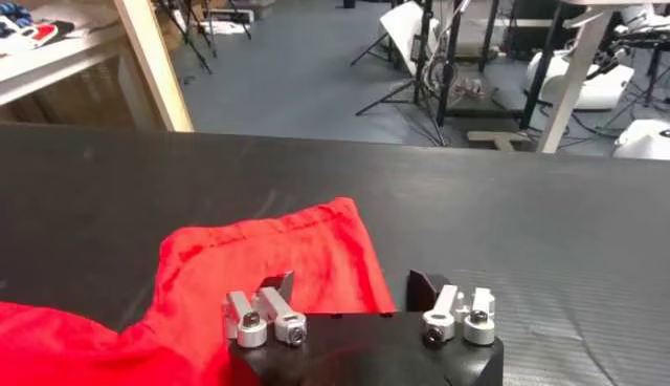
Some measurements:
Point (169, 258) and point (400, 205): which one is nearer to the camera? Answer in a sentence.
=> Looking at point (169, 258) and point (400, 205), what sits nearer the lens is point (169, 258).
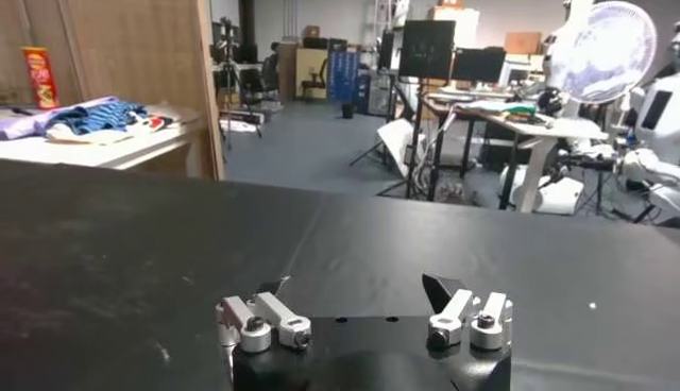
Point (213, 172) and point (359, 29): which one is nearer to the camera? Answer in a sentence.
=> Looking at point (213, 172) and point (359, 29), what sits nearer the lens is point (213, 172).
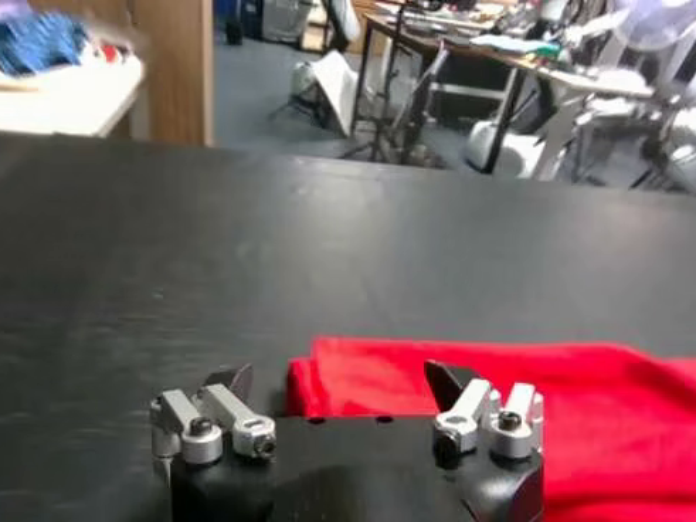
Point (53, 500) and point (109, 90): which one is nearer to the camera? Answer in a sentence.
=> Looking at point (53, 500) and point (109, 90), what sits nearer the lens is point (53, 500).
